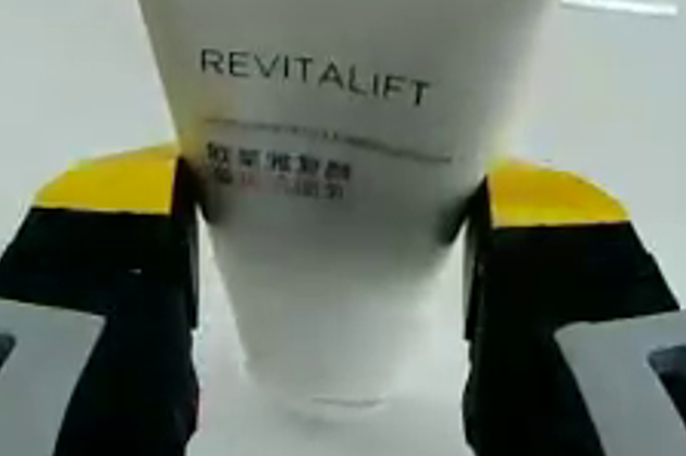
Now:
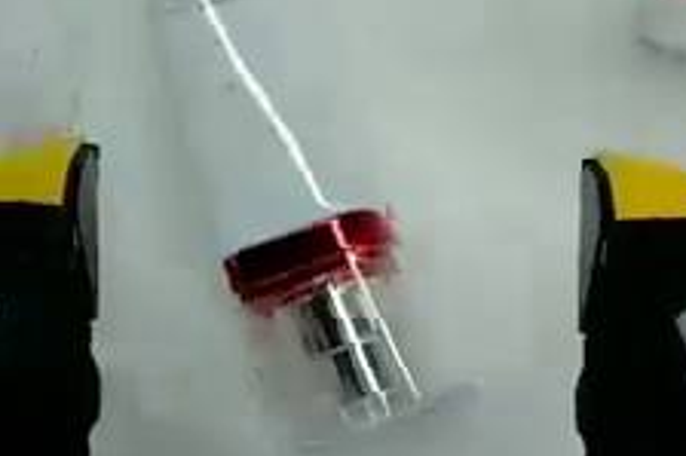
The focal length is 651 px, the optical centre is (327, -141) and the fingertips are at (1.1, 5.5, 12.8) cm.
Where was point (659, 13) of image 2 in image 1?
[290, 397]
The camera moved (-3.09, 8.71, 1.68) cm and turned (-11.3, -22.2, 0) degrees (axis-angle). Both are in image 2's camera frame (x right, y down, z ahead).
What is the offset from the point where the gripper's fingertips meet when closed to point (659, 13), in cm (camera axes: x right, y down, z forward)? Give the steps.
Match in image 1: (290, 397)
Lens distortion: too large to triangulate
Estimated depth ≈ 14.8 cm
Right of the camera ≈ 8.5 cm
Down from the camera ≈ 4.0 cm
Offset = (right, down, depth) - fingertips = (8.5, 4.0, 14.8) - (1.1, 5.5, 12.8) = (7.4, -1.5, 2.0) cm
Is that point where the fingertips would close? no
